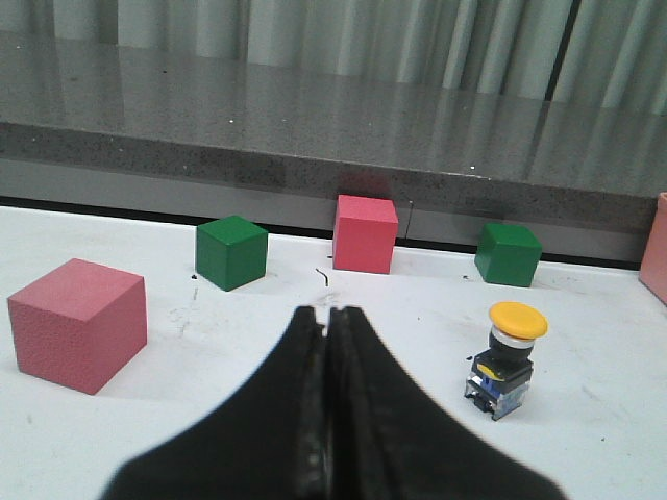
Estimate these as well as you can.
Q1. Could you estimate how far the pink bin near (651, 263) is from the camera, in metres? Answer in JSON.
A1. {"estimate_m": 0.56}

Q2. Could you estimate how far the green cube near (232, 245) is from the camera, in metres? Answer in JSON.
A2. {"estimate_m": 0.45}

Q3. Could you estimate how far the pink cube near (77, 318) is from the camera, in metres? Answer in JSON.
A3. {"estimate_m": 0.31}

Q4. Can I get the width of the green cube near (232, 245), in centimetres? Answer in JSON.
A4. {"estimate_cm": 6}

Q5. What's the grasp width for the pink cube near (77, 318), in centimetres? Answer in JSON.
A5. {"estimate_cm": 9}

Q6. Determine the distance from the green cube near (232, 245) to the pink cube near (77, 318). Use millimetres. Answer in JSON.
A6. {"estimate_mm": 156}

